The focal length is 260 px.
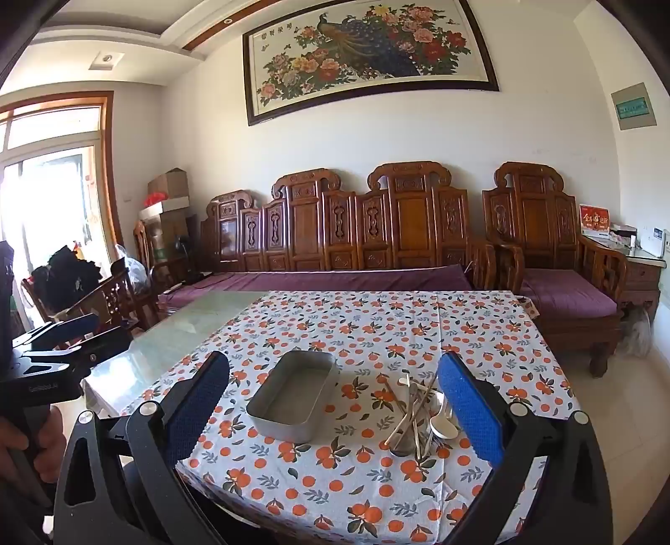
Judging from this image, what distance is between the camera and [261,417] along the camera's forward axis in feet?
1.44

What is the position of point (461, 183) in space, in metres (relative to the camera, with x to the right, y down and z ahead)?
(0.793, -0.616, 1.374)

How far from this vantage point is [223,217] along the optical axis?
1982mm

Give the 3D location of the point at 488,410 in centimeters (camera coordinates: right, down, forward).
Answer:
(5.3, 4.3, 6.8)

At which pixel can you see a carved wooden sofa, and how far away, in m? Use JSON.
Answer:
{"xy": [377, 235], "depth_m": 1.566}

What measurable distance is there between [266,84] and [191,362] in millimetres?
1945

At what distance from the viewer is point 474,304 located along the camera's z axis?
75.6 centimetres

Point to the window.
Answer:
(46,201)

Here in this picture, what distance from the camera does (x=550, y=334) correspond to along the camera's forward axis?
0.78 metres

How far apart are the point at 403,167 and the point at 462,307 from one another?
103.7 cm

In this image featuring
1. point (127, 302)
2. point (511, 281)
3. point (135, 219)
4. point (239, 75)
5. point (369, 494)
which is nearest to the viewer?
point (369, 494)

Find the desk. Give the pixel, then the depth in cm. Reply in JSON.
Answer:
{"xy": [176, 336], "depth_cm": 80.0}

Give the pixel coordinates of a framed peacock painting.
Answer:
(369, 55)

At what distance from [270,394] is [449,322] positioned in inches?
20.23

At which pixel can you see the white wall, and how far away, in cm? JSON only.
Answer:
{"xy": [335, 143], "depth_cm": 154.8}

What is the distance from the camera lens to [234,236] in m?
1.97

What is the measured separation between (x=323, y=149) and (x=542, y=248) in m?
1.57

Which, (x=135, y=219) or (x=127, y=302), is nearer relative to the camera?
(x=127, y=302)

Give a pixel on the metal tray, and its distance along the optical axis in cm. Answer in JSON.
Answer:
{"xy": [291, 396], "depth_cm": 49.7}

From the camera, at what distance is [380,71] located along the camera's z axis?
4.075 ft

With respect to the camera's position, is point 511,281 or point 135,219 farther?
point 135,219

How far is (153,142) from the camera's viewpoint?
190.9 cm

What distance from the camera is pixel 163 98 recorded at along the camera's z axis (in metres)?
1.81
